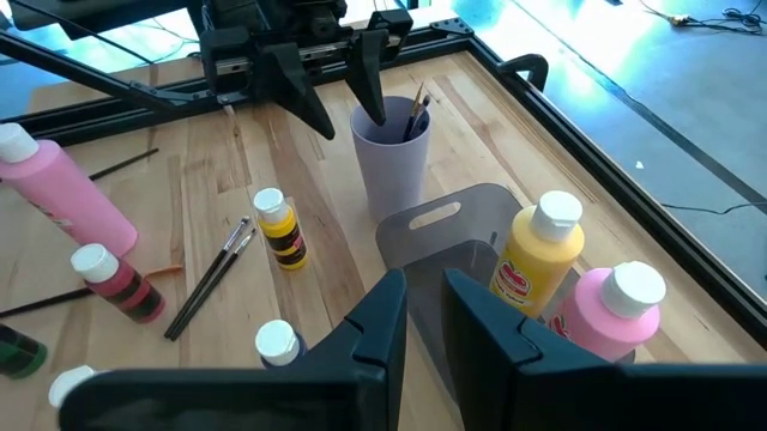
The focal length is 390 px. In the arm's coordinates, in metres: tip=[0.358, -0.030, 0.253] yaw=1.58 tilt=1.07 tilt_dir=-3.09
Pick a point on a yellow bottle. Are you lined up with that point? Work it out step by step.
Yellow bottle: pixel (544, 244)
Going straight down, the gripper lands: below the image
Gap right in the image ≈ 0.081 m
Gap up in the image ≈ 0.094 m
Image right, in the arm's axes = (cos(yaw), sin(yaw)) = (cos(1.58), sin(1.58)) = (-0.009, 1.000)
Image up, in the arm's axes = (-sin(yaw), cos(yaw)) = (-1.000, -0.009)
Move = gap right × image right + gap up × image up = 0.081 × (-0.009, 1.000) + 0.094 × (-1.000, -0.009) = (-0.095, 0.080) m
New position = tip + move = (0.358, -0.030) + (-0.095, 0.080) = (0.263, 0.050) m
Distance to move = √((-0.095)² + 0.080²) = 0.124 m
Lined up (within 0.02 m)? 0.124 ≥ 0.02, so no
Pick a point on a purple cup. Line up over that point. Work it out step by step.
Purple cup: pixel (390, 157)
Going straight down, the gripper lands: below the image
Gap right in the image ≈ -0.023 m
Gap up in the image ≈ 0.211 m
Image right, in the arm's axes = (cos(yaw), sin(yaw)) = (cos(1.58), sin(1.58)) = (-0.009, 1.000)
Image up, in the arm's axes = (-sin(yaw), cos(yaw)) = (-1.000, -0.009)
Move = gap right × image right + gap up × image up = -0.023 × (-0.009, 1.000) + 0.211 × (-1.000, -0.009) = (-0.211, -0.025) m
New position = tip + move = (0.358, -0.030) + (-0.211, -0.025) = (0.147, -0.055) m
Distance to move = √((-0.211)² + (-0.025)²) = 0.212 m
Lined up before moving (within 0.02 m)? 0.212 ≥ 0.02, so no
